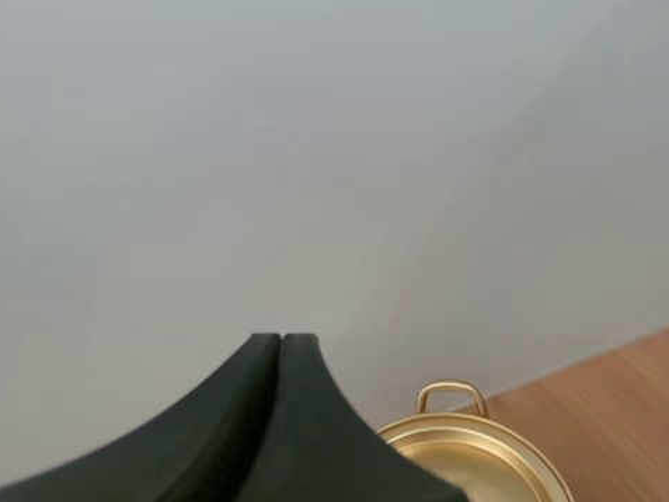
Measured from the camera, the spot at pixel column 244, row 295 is 39.6 centimeters away.
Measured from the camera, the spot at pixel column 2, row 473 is 41.8 centimeters away.
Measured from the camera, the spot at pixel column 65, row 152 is 30.4 centimeters away.
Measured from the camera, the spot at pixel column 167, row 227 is 34.9 centimeters away.
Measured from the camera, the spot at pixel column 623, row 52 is 37.6 centimeters away.
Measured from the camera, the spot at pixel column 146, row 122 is 30.9 centimeters away.
